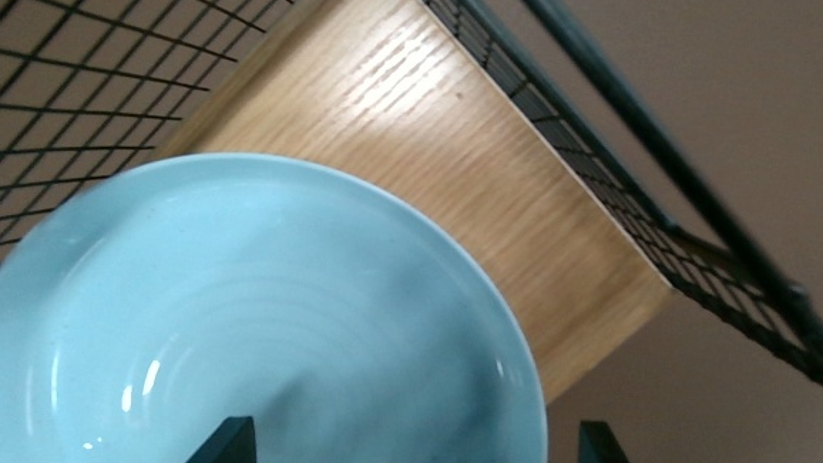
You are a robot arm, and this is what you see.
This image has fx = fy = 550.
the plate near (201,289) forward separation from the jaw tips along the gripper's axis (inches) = 0.7
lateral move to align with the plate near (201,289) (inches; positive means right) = -2.8
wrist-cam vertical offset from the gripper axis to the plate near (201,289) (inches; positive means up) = 1.6
